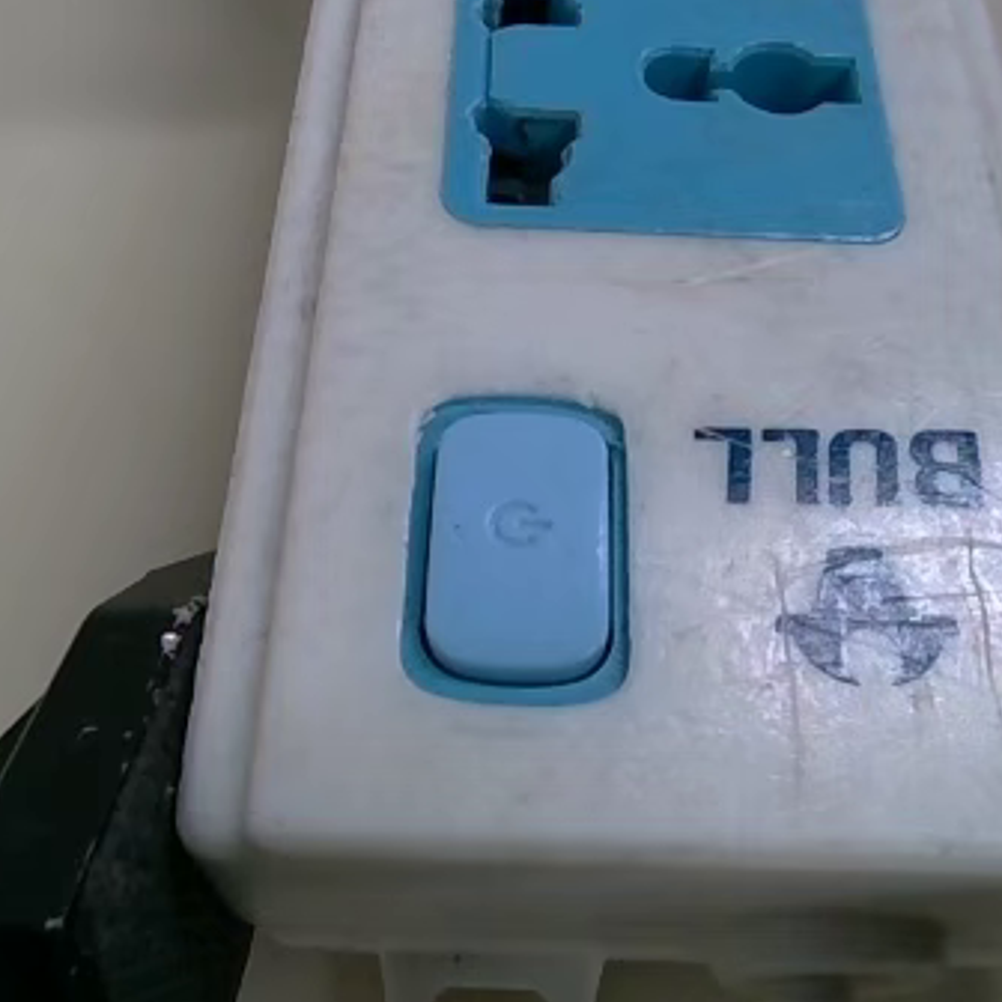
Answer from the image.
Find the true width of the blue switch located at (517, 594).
0.011 m.
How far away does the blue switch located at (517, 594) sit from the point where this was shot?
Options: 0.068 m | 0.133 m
0.068 m
